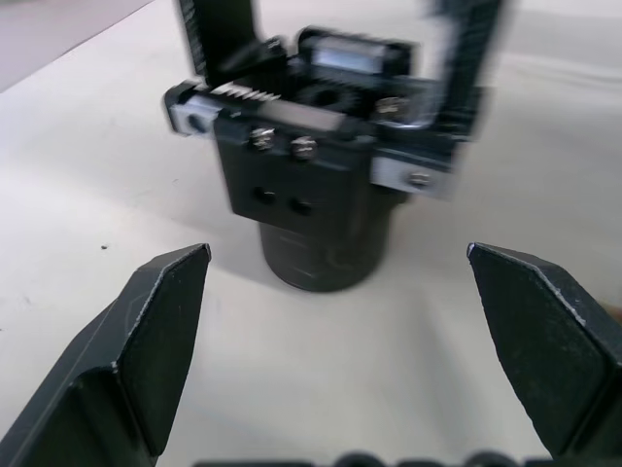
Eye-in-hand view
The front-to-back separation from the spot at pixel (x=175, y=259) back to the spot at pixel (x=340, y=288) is 55mm.
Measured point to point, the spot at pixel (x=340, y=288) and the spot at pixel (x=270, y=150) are 62mm apart.
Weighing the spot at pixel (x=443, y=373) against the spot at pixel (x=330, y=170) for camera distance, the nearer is the spot at pixel (x=330, y=170).
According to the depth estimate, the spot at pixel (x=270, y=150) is 93mm from the camera.
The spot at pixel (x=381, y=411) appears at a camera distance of 108mm.
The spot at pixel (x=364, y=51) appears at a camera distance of 103mm.
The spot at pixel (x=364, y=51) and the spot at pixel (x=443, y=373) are 95mm apart.
